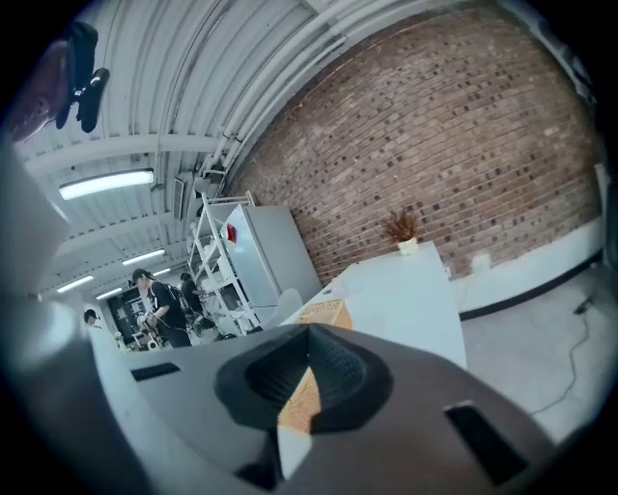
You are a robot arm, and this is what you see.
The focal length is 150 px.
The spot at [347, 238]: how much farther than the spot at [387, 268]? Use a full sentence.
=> The spot at [347, 238] is more remote from the camera than the spot at [387, 268] by 0.555 metres.
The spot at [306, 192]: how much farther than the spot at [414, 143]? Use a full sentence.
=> The spot at [306, 192] is more remote from the camera than the spot at [414, 143] by 0.626 metres.
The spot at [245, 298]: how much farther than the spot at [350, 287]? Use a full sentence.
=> The spot at [245, 298] is more remote from the camera than the spot at [350, 287] by 0.708 metres.
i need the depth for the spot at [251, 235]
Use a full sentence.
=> The spot at [251, 235] lies at roughly 1.046 metres from the camera.
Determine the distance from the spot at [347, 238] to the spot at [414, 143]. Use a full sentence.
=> The distance from the spot at [347, 238] to the spot at [414, 143] is 0.914 metres.
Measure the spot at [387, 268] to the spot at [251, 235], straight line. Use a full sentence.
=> The segment joining the spot at [387, 268] and the spot at [251, 235] has a length of 0.935 metres.
